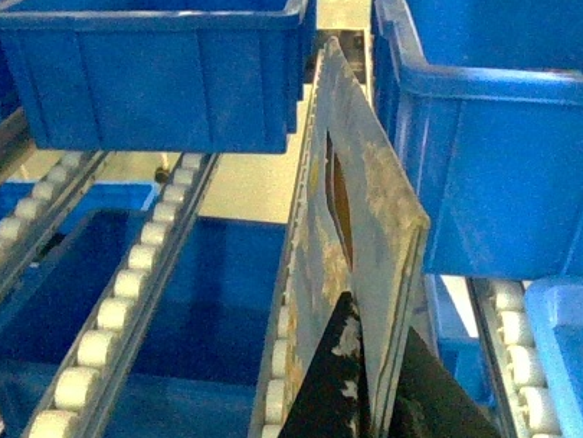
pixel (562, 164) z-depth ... 38cm.
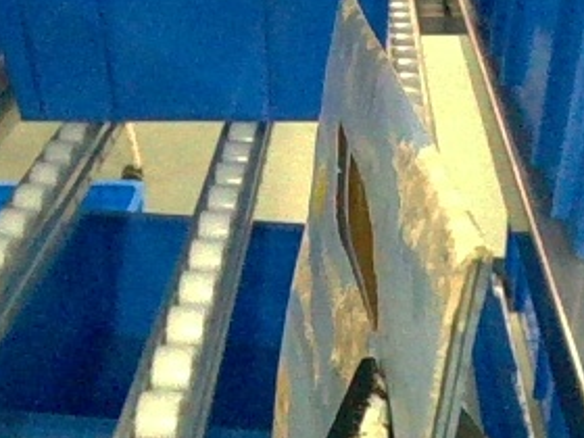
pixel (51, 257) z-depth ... 63cm.
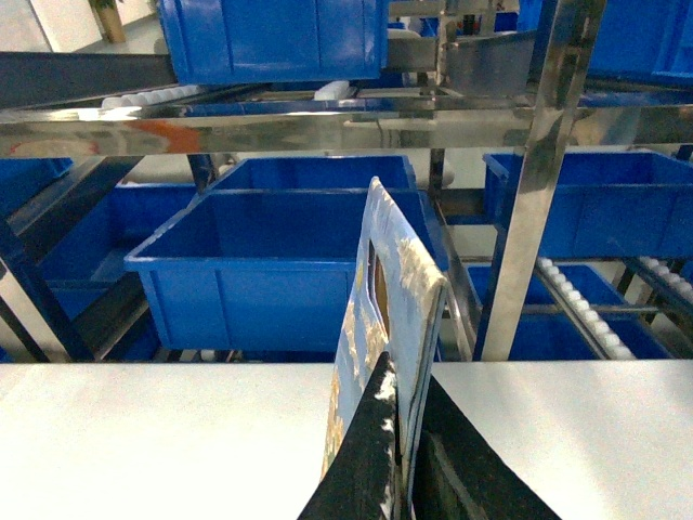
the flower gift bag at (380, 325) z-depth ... 12cm.
